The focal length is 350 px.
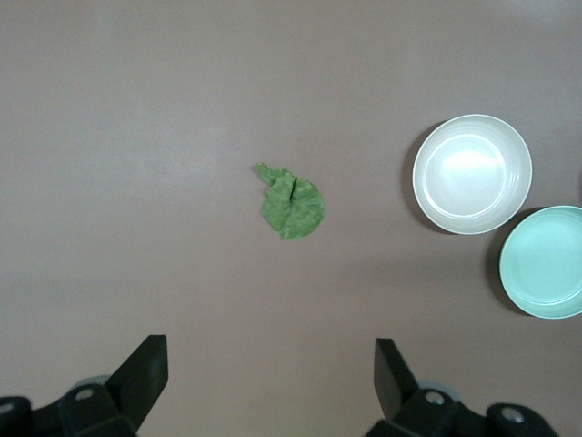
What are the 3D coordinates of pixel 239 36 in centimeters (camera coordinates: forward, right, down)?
(58.3, -9.0, -30.8)

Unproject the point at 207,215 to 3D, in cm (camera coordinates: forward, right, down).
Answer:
(61.8, -15.1, -1.2)

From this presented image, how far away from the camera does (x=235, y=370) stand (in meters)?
0.651

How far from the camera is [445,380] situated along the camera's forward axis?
650 millimetres

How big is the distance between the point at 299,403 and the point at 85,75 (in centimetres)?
69.5

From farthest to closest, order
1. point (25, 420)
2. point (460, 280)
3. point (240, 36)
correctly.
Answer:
point (460, 280) > point (240, 36) > point (25, 420)

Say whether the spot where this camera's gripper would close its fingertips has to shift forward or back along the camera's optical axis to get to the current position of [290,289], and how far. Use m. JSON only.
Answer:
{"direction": "forward", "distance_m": 0.468}

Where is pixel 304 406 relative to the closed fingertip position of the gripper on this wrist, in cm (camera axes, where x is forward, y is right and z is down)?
(49.4, 3.0, 28.3)

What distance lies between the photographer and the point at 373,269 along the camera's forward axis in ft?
2.057

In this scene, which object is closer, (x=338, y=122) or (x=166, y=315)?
(x=338, y=122)

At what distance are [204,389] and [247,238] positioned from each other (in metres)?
0.299

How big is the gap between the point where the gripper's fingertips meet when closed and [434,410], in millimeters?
82

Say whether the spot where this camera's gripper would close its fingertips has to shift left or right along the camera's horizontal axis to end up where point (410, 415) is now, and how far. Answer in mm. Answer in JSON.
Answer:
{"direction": "right", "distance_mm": 43}

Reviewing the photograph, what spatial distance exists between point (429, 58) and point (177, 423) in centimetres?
79.7

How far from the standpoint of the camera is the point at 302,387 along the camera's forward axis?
2.145 ft

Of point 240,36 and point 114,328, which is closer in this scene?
point 240,36

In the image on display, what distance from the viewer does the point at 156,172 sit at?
0.610 meters

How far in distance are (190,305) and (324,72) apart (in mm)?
469

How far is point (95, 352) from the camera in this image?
650mm

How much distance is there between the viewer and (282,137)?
1.973 feet

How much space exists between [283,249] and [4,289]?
1.689 ft

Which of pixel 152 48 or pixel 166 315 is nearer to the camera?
pixel 152 48

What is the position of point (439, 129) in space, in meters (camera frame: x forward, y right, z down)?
(0.574, 0.238, -0.151)

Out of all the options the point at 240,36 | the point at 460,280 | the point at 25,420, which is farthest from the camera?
the point at 460,280

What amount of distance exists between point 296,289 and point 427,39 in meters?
0.479

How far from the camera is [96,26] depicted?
58.2 cm

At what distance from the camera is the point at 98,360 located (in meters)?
0.652
